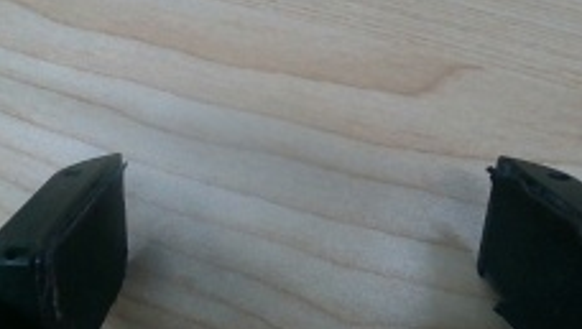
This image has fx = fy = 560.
Where along the depth axis is pixel x=419, y=19, counting from the camera? Tell me briefly.
The depth is 5.5 in.
Which is the closer of the two, pixel x=271, y=320 or pixel x=573, y=57? Tell me briefly.
Closer: pixel x=271, y=320
Is pixel x=202, y=276 located more distant from the camera compared to pixel x=376, y=47?
no
How far is pixel x=376, y=47 to pixel x=202, y=276? Tell me briefly.
About 2.7 in.
Tell me how far into the scene pixel x=565, y=169 sits, measured from the camera. Tell me briefly.
Somewhere near 4.8 in.
How far is pixel x=565, y=169 to pixel x=573, y=57? Tell me briefly.
Around 1.3 in.
What's the depth to pixel x=483, y=256? Tell me briefly.
It's roughly 4.3 in from the lens.
